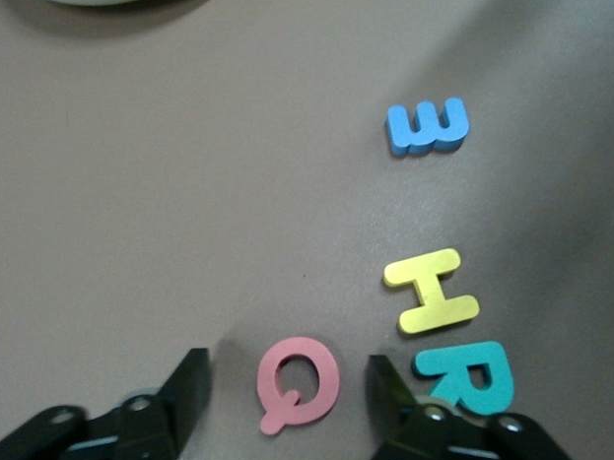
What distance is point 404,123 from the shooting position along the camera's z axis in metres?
0.18

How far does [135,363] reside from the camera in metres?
0.16

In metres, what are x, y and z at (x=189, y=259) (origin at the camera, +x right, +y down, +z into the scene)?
(-0.054, 0.014, 0.178)

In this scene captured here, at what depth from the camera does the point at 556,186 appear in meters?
0.17

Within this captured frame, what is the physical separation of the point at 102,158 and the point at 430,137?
169 millimetres

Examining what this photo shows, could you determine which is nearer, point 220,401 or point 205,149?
point 220,401

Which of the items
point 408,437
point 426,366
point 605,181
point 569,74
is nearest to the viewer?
point 408,437

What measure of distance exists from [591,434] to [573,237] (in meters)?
0.07

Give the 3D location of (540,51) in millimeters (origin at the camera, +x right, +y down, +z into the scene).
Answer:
(120, -92, 194)

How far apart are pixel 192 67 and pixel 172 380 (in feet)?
0.56

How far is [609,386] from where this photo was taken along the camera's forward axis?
0.453 feet

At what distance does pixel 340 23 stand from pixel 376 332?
0.564 ft

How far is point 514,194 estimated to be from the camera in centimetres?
16.9

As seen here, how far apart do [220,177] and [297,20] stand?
0.11m

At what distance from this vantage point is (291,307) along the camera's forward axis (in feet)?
0.54

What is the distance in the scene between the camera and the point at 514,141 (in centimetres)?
17.8

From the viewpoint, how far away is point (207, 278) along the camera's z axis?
6.83 inches

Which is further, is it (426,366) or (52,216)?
(52,216)

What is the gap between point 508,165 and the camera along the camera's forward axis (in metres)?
0.17

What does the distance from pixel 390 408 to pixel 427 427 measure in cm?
1.6

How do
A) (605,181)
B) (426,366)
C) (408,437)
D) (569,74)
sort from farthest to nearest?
1. (569,74)
2. (605,181)
3. (426,366)
4. (408,437)

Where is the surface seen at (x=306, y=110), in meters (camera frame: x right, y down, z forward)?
(0.000, -0.062, 0.199)

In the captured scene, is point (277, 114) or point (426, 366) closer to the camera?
point (426, 366)
